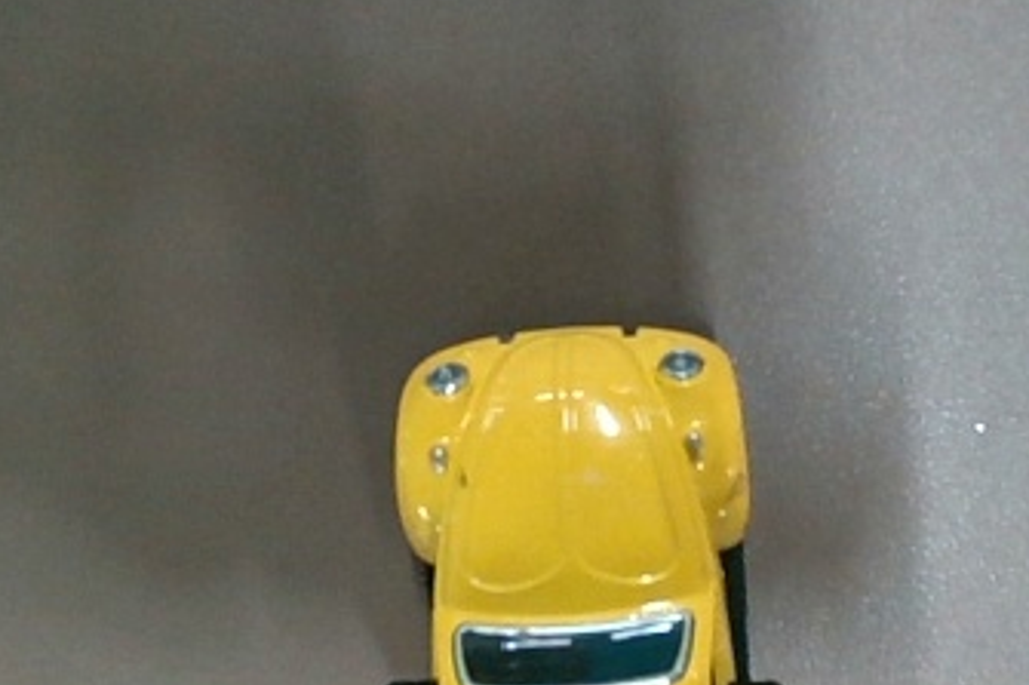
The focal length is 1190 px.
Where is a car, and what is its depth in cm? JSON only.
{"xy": [569, 674], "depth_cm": 13.7}
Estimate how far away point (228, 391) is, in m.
0.165
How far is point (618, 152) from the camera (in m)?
0.161
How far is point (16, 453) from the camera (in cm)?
16.6
